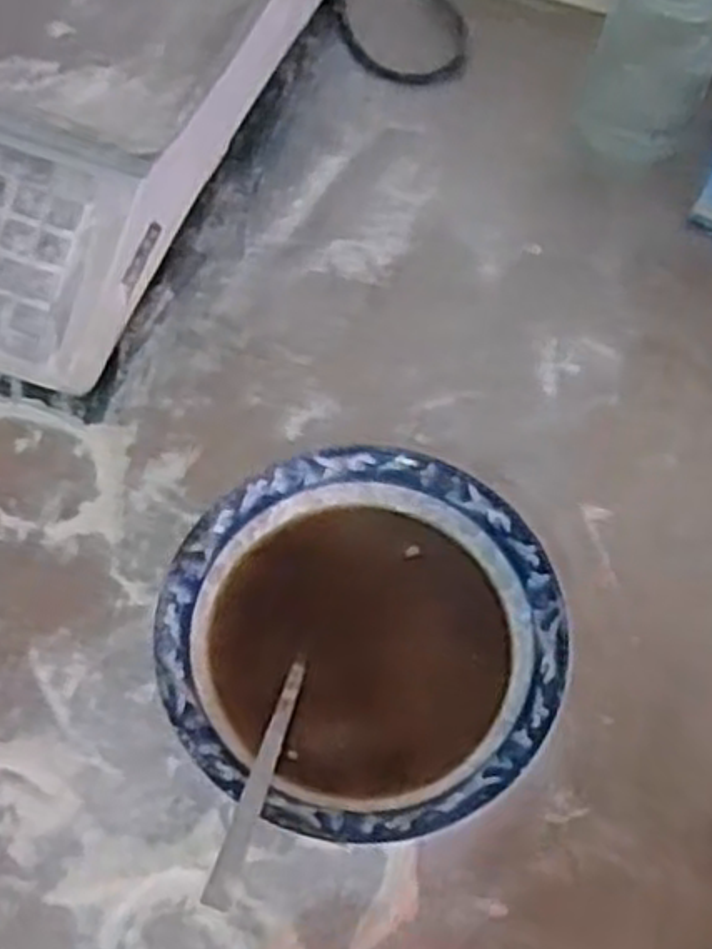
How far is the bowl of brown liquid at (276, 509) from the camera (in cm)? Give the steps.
Endpoints: (154, 645), (570, 645)
Real size ≈ 19.1 cm
Size in pixels = 570 − 154 = 416 px
Focal length ≈ 1110 px
Depth = focal length × real size / size in pixels = 1110 × 19.1 / 416 = 51.0 cm
